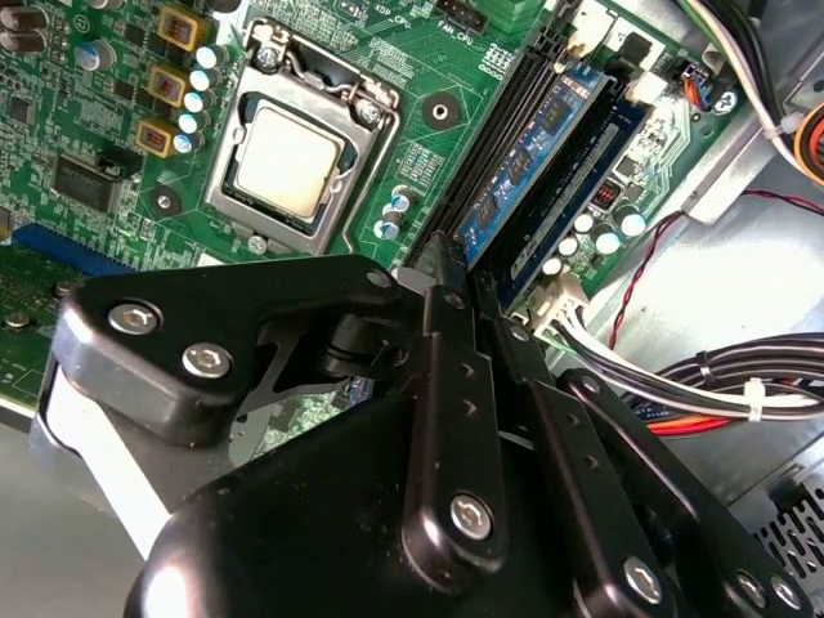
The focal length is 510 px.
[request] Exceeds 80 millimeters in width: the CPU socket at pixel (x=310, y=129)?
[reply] no
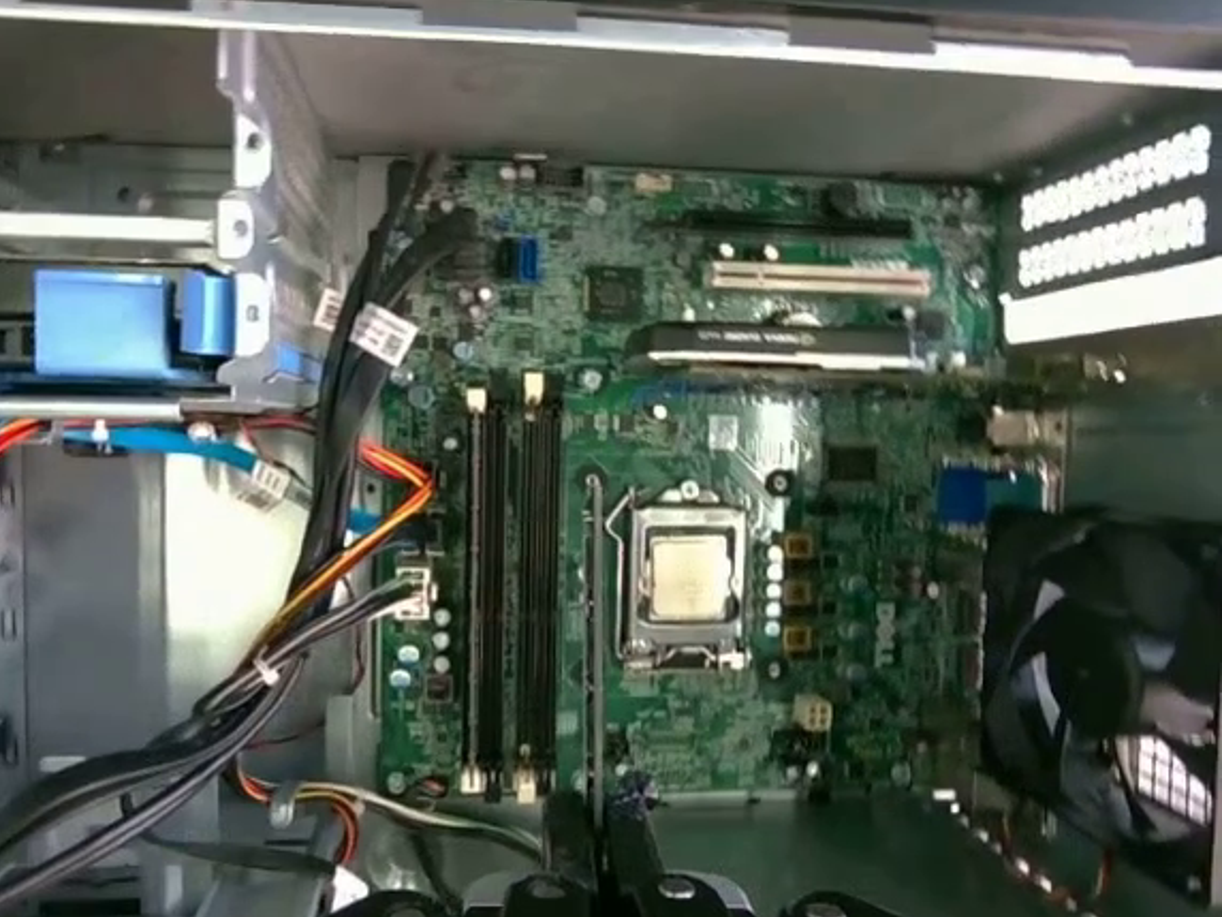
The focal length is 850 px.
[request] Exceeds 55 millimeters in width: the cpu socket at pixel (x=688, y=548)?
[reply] no
